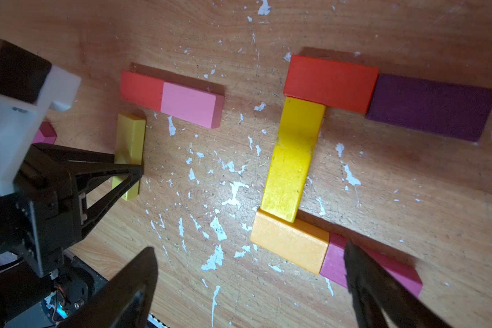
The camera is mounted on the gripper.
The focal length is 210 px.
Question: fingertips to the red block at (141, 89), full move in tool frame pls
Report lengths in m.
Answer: left: 0.115, up: 0.036, forward: 0.148

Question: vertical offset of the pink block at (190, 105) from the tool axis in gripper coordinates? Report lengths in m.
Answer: up: 0.029

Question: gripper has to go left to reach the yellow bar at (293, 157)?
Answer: no

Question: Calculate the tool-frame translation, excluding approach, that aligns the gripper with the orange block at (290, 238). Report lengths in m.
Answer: right: 0.030, down: 0.054

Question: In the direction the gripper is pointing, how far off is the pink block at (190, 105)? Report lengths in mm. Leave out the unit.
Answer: 121

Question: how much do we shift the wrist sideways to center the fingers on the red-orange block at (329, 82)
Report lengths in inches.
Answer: right: 2.1

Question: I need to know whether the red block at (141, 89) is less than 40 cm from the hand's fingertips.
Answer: yes

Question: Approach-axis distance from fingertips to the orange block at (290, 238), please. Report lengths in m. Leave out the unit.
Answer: 0.054

